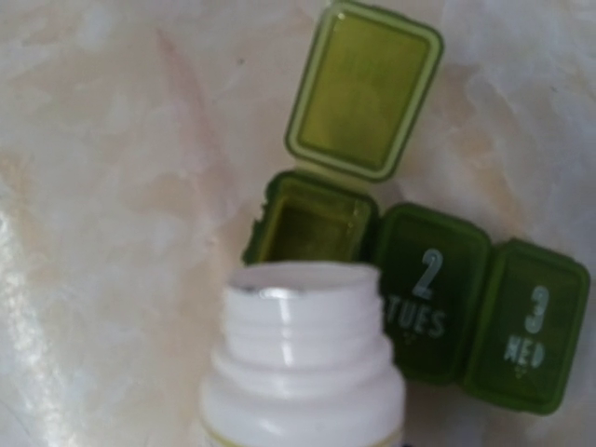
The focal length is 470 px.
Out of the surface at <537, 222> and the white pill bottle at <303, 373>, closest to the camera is the white pill bottle at <303, 373>.
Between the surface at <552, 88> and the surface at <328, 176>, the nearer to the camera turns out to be the surface at <328, 176>.
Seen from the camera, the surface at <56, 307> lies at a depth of 13 centimetres.
